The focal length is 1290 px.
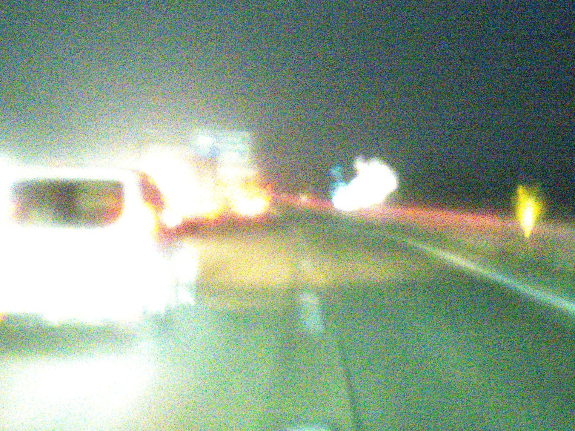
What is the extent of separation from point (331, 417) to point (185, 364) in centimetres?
285

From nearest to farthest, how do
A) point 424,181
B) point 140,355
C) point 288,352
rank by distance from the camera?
point 140,355
point 288,352
point 424,181

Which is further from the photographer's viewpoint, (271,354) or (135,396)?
(271,354)

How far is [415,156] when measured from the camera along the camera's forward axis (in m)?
77.7

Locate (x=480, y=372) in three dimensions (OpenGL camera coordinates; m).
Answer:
(1.68, -1.36, -11.25)

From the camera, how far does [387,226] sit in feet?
255

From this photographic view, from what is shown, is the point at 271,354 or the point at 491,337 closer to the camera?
the point at 271,354

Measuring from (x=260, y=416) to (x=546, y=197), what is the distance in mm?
18829

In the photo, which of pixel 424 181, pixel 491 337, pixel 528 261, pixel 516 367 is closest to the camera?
pixel 516 367

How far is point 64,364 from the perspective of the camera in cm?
1137

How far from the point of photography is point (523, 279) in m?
23.6

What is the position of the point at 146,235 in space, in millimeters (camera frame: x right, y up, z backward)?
(-1274, -181, -11727)

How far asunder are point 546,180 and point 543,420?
18.5m

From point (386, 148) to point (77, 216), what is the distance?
66.8 metres

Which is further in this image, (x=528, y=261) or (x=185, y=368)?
(x=528, y=261)

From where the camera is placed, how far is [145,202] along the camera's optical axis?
12.0 metres

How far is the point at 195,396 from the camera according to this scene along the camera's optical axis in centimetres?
945

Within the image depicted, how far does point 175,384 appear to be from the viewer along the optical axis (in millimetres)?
10744

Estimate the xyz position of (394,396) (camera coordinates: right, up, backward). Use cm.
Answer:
(83, -139, -998)

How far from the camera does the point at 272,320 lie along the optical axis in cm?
1572

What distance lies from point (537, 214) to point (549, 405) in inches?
694

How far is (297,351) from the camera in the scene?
12.7m

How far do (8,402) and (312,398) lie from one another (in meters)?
2.93
